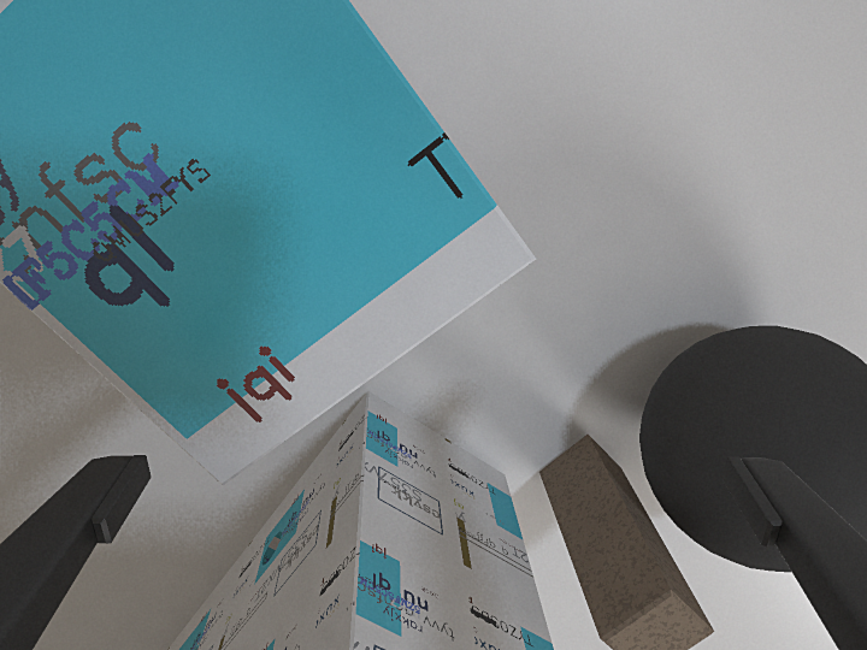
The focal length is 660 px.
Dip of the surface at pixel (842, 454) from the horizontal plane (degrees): 26 degrees
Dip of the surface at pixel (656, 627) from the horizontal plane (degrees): 0 degrees
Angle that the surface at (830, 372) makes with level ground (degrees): 64 degrees
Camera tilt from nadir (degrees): 22 degrees
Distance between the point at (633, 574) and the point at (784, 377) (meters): 0.06 m
